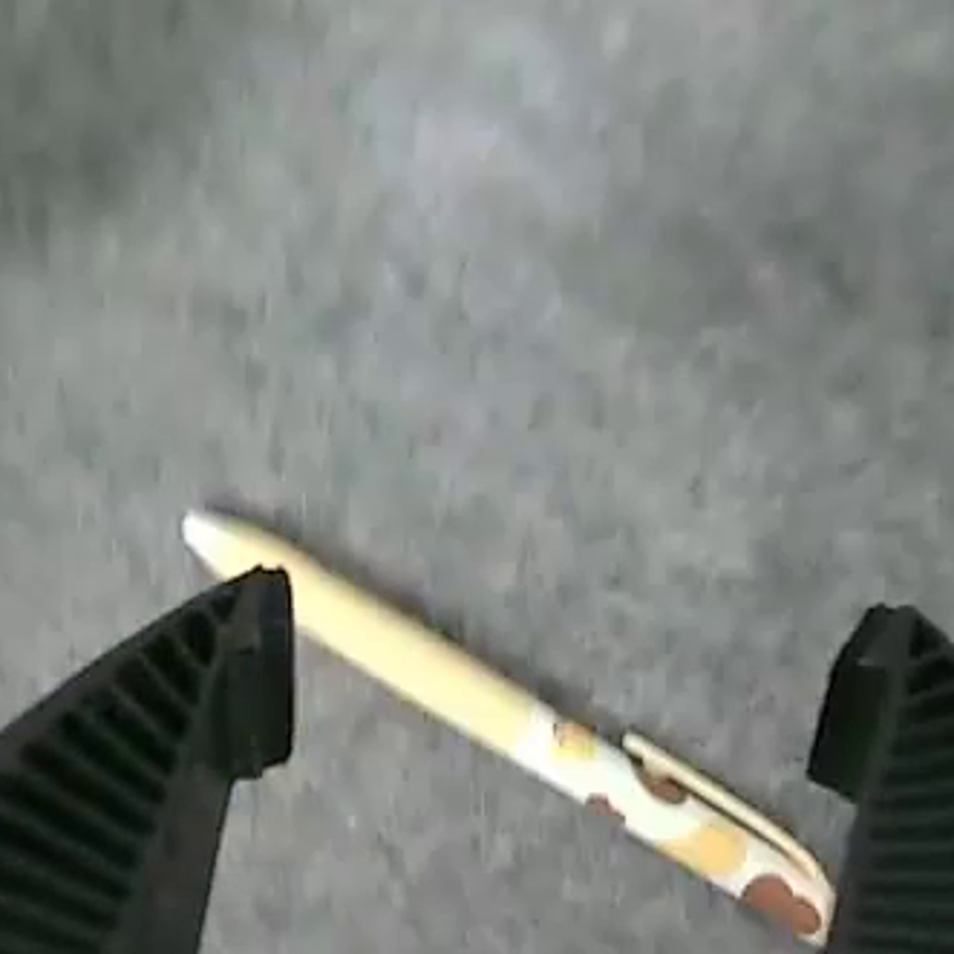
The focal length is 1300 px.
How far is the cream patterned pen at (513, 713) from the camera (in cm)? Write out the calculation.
Real span ≈ 1.3 cm
Edges: (491, 750), (529, 689)
Span in pixels = √((529 − 491)² + (750 − 689)²) = 72 px
Distance = focal length × real span ÷ span in pixels = 1300 × 1.3 ÷ 72 = 23.5 cm
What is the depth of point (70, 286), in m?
0.229
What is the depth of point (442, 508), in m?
0.233
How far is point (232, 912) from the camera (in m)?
0.237
